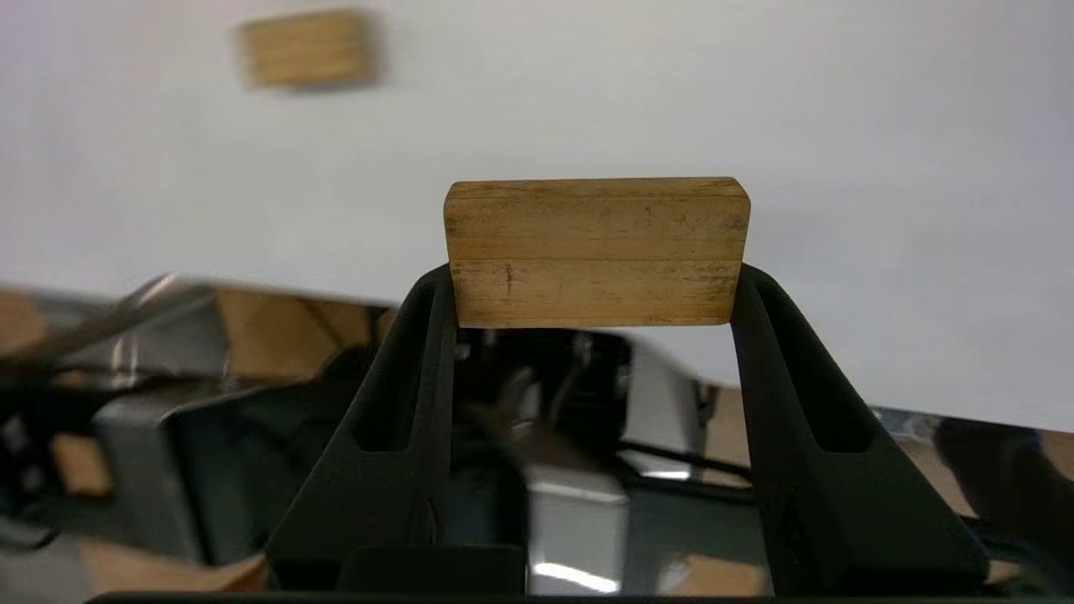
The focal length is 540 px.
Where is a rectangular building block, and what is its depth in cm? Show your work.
Location: (596, 251)
Edge pixels: (448, 256), (743, 250)
Size in the image = sqrt((743 - 448)**2 + (256 - 250)**2) = 295 px
True size ~ 6.8 cm
Distance from the camera = focal length * true size / size in the image = 540 * 6.8 / 295 = 12.4 cm
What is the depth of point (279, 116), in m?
0.295
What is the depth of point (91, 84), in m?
0.312
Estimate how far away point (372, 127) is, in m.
0.286
